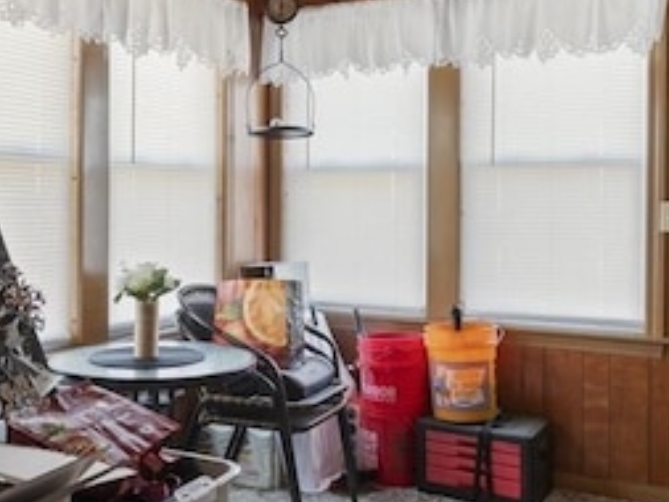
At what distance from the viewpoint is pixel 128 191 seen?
3.75 meters

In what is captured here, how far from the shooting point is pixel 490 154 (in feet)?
13.1

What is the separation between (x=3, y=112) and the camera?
10.3 feet

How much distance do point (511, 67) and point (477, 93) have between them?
20cm

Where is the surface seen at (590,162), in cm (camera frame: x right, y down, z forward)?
(112, -40, 377)

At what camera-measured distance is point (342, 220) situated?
437cm

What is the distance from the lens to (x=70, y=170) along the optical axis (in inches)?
135

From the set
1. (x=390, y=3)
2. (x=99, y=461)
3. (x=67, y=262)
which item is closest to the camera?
(x=99, y=461)

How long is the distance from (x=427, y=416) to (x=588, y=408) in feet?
2.28

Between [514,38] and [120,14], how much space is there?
1.75 m

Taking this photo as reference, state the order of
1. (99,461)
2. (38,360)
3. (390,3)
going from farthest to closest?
(390,3) > (38,360) > (99,461)

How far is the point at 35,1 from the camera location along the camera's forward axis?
10.0ft

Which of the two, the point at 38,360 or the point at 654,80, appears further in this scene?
the point at 654,80

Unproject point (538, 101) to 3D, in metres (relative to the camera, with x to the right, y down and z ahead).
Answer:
(0.92, -0.69, 3.88)

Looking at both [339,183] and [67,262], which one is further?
[339,183]

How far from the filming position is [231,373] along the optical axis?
110 inches

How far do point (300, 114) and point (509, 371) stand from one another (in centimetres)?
168

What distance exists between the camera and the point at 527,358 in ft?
12.9

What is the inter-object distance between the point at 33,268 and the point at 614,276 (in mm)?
2446

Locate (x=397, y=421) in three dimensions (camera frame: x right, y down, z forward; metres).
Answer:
(0.27, 0.74, 3.82)

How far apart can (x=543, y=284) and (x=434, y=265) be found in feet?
1.66

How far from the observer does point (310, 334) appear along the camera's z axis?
151 inches

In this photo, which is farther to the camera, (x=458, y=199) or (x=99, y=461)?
(x=458, y=199)
